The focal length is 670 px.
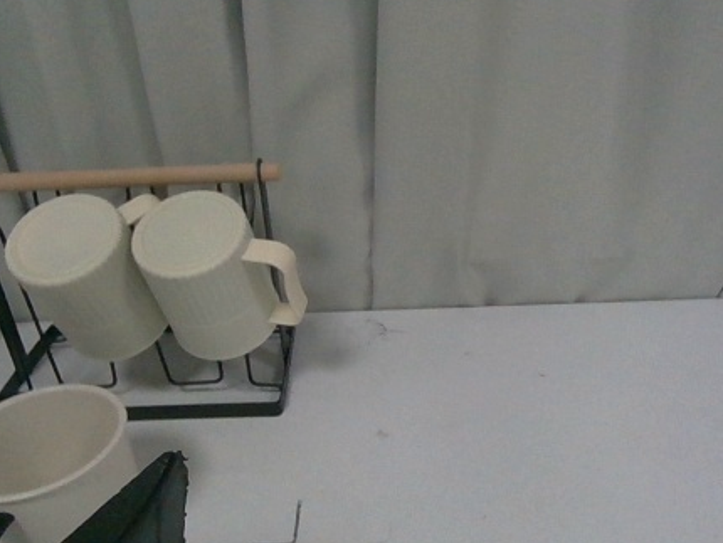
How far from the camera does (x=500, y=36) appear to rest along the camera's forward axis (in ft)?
1.607

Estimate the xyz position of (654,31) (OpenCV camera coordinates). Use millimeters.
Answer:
(216, -177, 494)

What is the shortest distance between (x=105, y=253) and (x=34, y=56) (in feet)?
0.581

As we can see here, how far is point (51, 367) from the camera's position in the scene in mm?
529

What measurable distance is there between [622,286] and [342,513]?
0.372 meters

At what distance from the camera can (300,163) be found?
21.47 inches

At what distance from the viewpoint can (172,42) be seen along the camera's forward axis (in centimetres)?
48.3

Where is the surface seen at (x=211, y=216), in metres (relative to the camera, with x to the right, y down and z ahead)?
(-0.097, -0.035, 0.435)

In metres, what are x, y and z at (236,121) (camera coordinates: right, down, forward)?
(-0.095, -0.114, 0.520)

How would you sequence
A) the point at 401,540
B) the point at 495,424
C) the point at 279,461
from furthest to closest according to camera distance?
the point at 495,424, the point at 279,461, the point at 401,540

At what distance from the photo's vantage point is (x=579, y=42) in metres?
0.496

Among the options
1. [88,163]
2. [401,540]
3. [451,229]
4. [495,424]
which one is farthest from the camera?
[451,229]

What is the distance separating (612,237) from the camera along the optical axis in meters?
0.601

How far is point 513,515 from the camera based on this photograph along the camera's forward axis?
0.418 metres

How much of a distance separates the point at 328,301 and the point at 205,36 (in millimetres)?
259

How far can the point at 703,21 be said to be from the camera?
1.604ft

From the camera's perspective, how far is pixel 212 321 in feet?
1.472

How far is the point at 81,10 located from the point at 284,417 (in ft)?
1.060

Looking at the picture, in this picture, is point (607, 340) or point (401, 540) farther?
point (607, 340)

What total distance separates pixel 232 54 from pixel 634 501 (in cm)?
41.5

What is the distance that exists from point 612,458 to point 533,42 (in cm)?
30.6

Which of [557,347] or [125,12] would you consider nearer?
[125,12]

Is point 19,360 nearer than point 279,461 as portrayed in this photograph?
No
